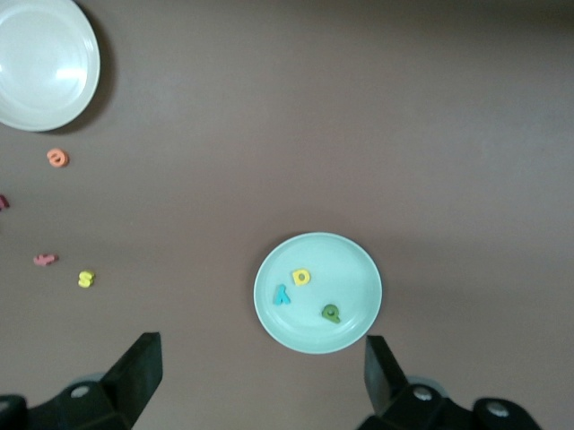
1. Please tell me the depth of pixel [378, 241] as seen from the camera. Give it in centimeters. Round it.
about 55 centimeters
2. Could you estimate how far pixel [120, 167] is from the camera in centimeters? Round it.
about 53 centimeters
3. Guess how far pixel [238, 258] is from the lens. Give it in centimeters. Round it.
about 55 centimeters
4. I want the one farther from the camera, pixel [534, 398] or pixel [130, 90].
pixel [534, 398]
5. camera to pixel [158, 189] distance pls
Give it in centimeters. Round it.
about 54 centimeters
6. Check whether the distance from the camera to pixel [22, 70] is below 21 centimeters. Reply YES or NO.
NO
